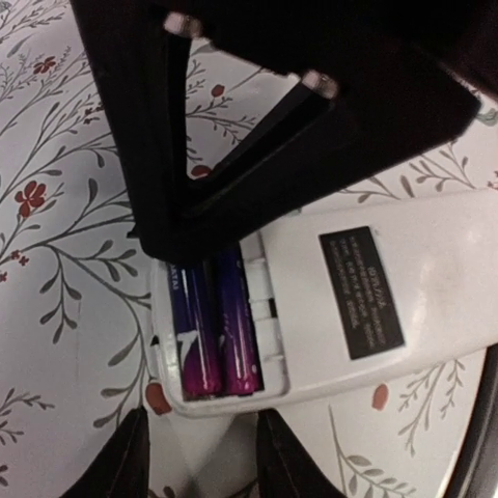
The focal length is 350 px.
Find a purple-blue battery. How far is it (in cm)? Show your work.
Position in the image: (189, 293)
Edges: (175, 332), (212, 326)
Size in the image = sqrt((212 - 175)^2 + (332 - 326)^2) = 37 px
Real size: about 1.0 cm
Depth = focal length * real size / size in the image = 350 * 1.0 / 37 = 9.5 cm
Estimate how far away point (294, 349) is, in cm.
8.8
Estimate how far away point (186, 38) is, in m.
0.076
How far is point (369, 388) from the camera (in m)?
0.097
